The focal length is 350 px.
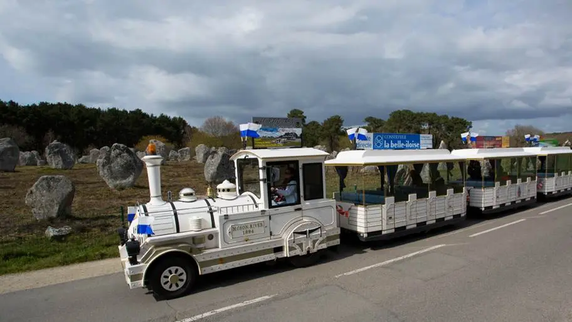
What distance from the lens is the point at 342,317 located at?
4777 millimetres

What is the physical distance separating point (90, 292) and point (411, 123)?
40376mm

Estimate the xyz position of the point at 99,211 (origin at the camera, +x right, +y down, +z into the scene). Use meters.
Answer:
(-6.74, 1.81, 12.61)

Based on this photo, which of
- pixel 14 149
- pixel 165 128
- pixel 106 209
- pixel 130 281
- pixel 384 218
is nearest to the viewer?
pixel 130 281

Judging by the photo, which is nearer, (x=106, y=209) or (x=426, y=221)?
(x=426, y=221)

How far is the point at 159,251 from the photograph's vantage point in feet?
18.7

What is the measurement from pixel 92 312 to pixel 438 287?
17.9ft

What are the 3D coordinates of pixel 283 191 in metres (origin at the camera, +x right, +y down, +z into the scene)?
(-0.06, 0.61, 6.95)

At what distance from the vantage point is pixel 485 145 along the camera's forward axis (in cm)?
1396

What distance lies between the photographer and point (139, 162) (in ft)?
61.5

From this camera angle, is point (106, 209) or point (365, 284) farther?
point (106, 209)

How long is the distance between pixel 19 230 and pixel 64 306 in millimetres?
5814

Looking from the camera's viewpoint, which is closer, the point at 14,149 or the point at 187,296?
the point at 187,296

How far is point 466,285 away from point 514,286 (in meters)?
0.75

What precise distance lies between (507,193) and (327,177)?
321 inches

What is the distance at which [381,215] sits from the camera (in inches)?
331

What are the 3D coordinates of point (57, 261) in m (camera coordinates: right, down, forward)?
(-5.07, 2.23, 7.75)

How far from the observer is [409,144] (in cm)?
1015

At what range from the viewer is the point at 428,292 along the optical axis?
5.52 metres

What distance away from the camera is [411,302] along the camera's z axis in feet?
17.0

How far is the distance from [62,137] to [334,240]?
60.5 metres

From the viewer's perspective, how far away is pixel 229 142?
4947 centimetres

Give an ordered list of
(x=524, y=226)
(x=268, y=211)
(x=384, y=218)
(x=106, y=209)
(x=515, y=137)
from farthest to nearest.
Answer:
(x=515, y=137)
(x=106, y=209)
(x=524, y=226)
(x=384, y=218)
(x=268, y=211)
